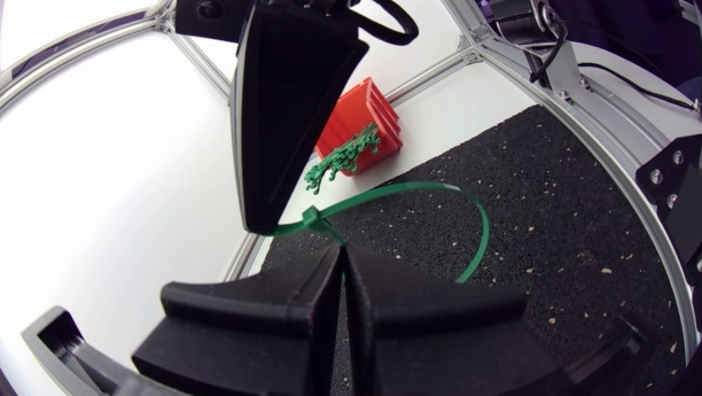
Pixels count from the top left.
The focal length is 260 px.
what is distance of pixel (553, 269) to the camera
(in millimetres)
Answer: 164 millimetres.
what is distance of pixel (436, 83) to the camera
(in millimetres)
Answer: 633 millimetres.
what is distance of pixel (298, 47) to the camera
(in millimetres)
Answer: 83 millimetres.
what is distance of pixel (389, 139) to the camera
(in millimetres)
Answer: 486 millimetres.
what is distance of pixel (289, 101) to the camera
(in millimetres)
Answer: 88 millimetres.
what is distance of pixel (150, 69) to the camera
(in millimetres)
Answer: 536 millimetres.
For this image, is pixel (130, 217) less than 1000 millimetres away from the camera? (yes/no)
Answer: Yes.
